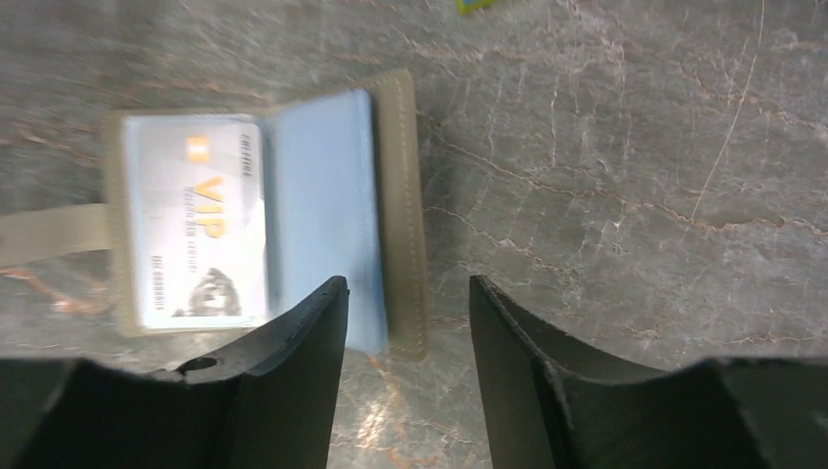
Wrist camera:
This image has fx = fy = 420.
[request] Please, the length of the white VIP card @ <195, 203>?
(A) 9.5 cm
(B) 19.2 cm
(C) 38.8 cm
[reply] A
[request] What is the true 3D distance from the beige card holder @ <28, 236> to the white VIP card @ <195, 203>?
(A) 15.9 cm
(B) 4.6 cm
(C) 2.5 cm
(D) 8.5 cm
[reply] D
